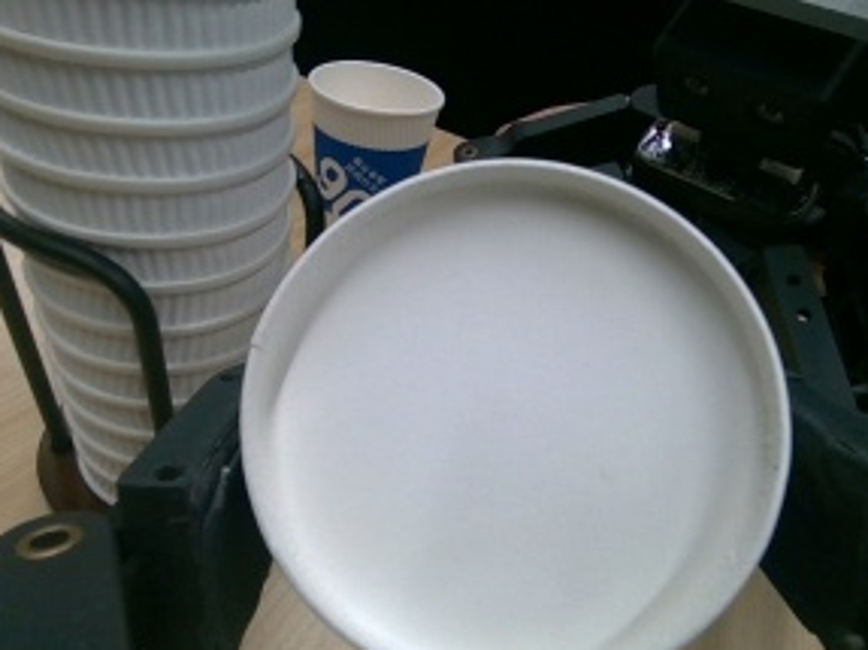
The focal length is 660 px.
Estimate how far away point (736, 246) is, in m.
0.168
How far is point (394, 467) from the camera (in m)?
0.074
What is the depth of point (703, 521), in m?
0.071
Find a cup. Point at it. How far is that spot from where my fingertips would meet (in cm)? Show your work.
Where the fingertips would meet: at (489, 406), depth ≈ 11.4 cm
Cup: at (382, 158), depth ≈ 38.3 cm
Ahead = object depth - fingertip depth = 38.3 - 11.4 = 26.9 cm
Right of the fingertips ≈ -3.9 cm
Down from the fingertips ≈ -12.7 cm
Total distance = √(ahead² + right² + down²) = √(26.9² + (-3.9)² + (-12.7)²) = 30.0 cm
